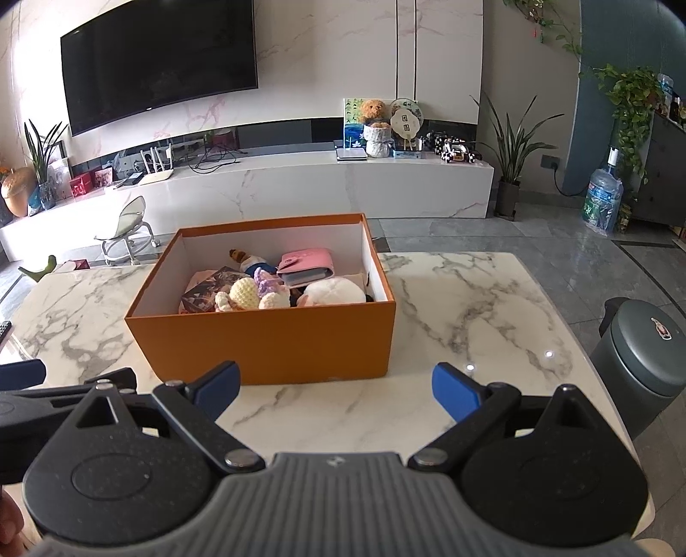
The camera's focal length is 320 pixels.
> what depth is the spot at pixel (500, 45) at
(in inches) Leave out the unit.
49.1
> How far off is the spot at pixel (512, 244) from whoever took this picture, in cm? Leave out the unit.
142.5
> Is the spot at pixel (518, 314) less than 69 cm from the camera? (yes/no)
Yes.
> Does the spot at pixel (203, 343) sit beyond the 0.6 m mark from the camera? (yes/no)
No.
